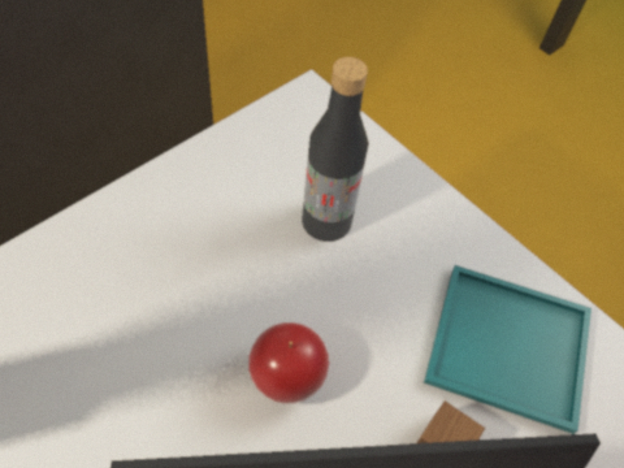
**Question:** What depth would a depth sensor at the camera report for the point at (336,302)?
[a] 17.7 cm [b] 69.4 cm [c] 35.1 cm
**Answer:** b

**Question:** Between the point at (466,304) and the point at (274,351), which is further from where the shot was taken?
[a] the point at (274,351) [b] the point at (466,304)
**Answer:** b

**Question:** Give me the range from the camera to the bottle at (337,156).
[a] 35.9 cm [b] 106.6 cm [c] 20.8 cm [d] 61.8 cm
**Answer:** d

